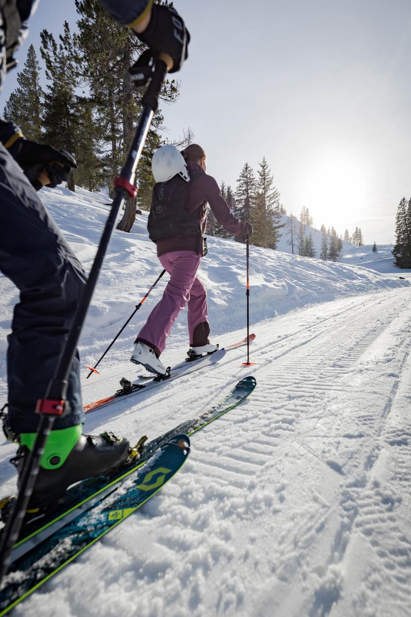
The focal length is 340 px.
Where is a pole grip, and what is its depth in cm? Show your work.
Location: (155, 85)
Edge pixels: (149, 106), (165, 54)
Span in pixels = √((165 − 149)² + (106 − 54)²) = 54 px
True span ≈ 13.7 cm
Depth = focal length × true span / span in pixels = 340 × 13.7 / 54 = 86.3 cm
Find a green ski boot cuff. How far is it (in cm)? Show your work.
Location: (54, 445)
Edge pixels: (30, 449), (79, 438)
Span in pixels = √((79 − 30)² + (449 − 438)²) = 50 px
True span ≈ 12.8 cm
Depth = focal length × true span / span in pixels = 340 × 12.8 / 50 = 87.0 cm
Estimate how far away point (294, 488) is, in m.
0.932
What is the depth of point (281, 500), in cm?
89.3
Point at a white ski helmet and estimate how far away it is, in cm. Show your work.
Location: (168, 164)
Edge pixels: (154, 152), (188, 180)
Span in pixels = √((188 − 154)² + (180 − 152)²) = 44 px
True span ≈ 24.7 cm
Depth = focal length × true span / span in pixels = 340 × 24.7 / 44 = 190.9 cm
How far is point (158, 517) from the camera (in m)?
0.865
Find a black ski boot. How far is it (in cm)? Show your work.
Location: (74, 465)
Edge pixels: (18, 488), (127, 441)
Span in pixels = √((127 − 18)² + (488 − 441)²) = 119 px
True span ≈ 31.8 cm
Depth = focal length × true span / span in pixels = 340 × 31.8 / 119 = 90.9 cm
